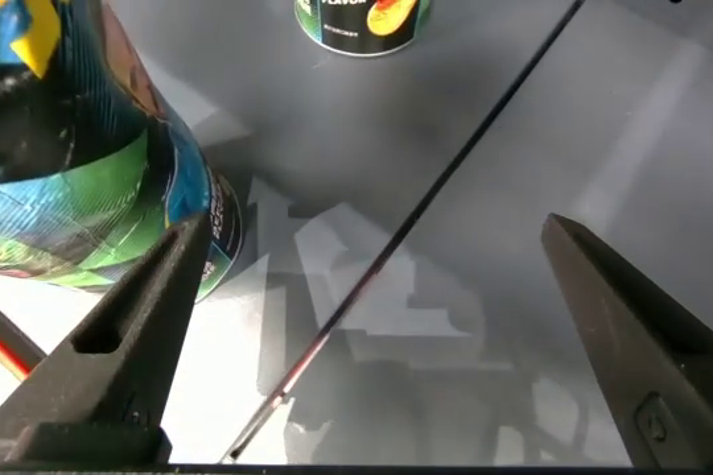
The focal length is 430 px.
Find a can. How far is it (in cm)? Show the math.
Location: (365, 28)
Endpoints: (303, 28), (419, 28)
Size in the image = 419 − 303 = 116 px
True size ≈ 5.9 cm
Distance from the camera = focal length × true size / size in the image = 430 × 5.9 / 116 = 21.9 cm
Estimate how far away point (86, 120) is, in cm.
7.9
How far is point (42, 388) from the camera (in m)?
0.07
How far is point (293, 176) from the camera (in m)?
0.20
